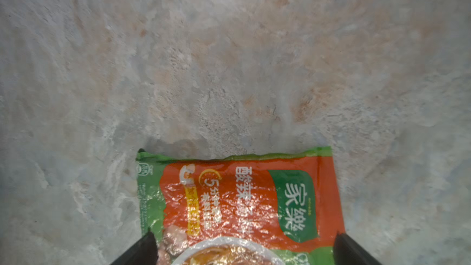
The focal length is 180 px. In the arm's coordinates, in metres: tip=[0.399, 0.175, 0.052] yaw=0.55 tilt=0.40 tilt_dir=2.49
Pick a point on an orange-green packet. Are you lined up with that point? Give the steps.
Orange-green packet: at (242, 218)
Where the gripper would land: (249, 221)
Offset right in the picture ≈ -0.005 m
Offset up in the picture ≈ 0.002 m
Picture right, in the arm's axes = (cos(yaw), sin(yaw)) = (cos(0.55), sin(0.55)) = (0.853, 0.523)
Picture up, in the arm's axes = (-sin(yaw), cos(yaw)) = (-0.523, 0.853)
Move = offset right × picture right + offset up × picture up = -0.005 × (0.853, 0.523) + 0.002 × (-0.523, 0.853) = (-0.005, -0.001) m
Goal = tip + move = (0.399, 0.175) + (-0.005, -0.001) = (0.394, 0.174) m
Length of the move = √((-0.005)² + (-0.001)²) = 0.005 m
Lined up (within 0.02 m)? 0.005 < 0.02, so yes
